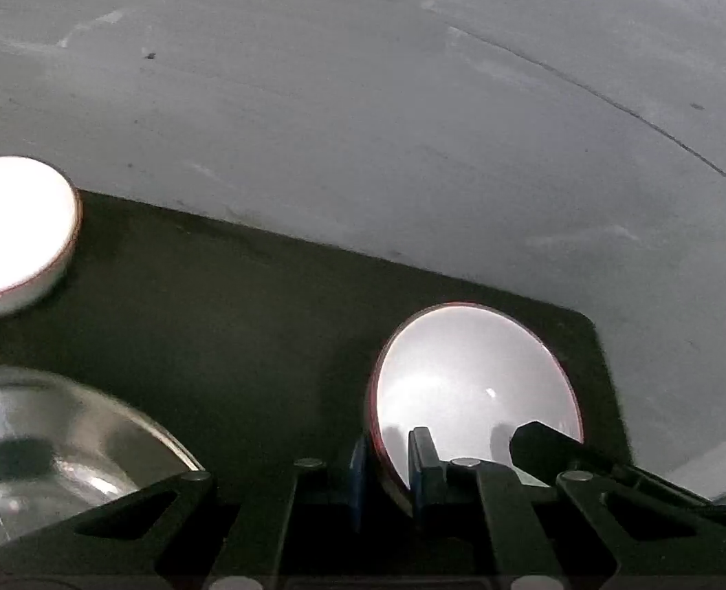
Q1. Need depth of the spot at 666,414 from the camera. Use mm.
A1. 547 mm

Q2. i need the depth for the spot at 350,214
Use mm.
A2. 303 mm

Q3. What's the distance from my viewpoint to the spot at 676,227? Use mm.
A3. 312 mm

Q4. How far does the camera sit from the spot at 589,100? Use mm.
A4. 241 mm

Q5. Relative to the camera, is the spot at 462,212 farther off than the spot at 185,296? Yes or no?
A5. yes

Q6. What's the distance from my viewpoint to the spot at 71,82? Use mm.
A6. 220 mm

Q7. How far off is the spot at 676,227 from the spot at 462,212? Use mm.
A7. 160 mm

